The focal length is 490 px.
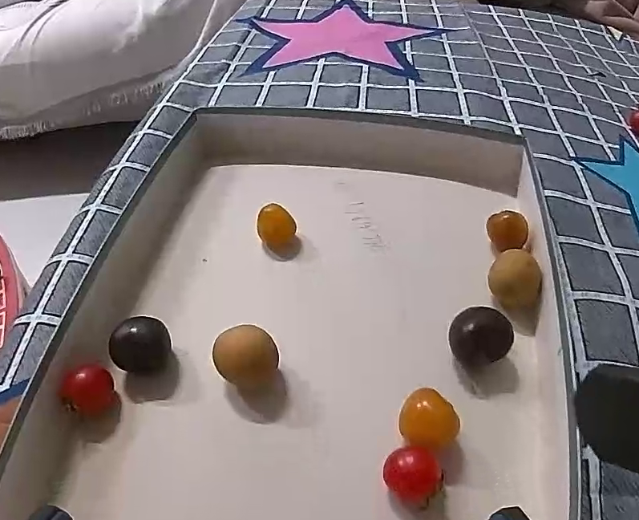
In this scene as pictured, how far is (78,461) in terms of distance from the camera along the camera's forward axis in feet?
0.585

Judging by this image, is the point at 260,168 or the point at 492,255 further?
the point at 260,168

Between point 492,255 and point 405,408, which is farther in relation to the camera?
point 492,255

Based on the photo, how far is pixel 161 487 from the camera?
0.171 metres

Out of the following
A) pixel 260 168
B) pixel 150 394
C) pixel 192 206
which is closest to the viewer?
pixel 150 394

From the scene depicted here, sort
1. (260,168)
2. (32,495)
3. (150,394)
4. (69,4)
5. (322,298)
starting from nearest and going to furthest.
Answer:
1. (32,495)
2. (150,394)
3. (322,298)
4. (260,168)
5. (69,4)

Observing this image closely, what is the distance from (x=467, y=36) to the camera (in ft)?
1.588

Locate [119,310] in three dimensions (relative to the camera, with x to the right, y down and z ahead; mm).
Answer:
(-98, 22, 230)

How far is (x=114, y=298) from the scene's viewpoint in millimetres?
228

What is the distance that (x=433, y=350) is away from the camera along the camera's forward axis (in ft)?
0.697

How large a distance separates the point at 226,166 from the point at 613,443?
0.280 m

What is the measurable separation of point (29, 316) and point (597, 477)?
0.284 m

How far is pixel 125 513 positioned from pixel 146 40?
1.032 metres

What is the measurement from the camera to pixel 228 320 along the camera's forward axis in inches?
8.90

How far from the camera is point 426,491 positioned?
0.157 metres

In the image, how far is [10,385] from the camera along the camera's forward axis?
0.654ft

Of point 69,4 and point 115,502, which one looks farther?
point 69,4

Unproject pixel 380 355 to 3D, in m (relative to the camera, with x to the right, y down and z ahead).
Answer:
(0.027, 0.041, 0.211)

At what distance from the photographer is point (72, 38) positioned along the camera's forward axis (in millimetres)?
975

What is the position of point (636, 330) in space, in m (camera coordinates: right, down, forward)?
(0.168, 0.027, 0.221)

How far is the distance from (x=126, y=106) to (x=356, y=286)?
104.5 centimetres

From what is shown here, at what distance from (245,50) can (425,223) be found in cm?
29.2

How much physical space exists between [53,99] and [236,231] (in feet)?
3.580
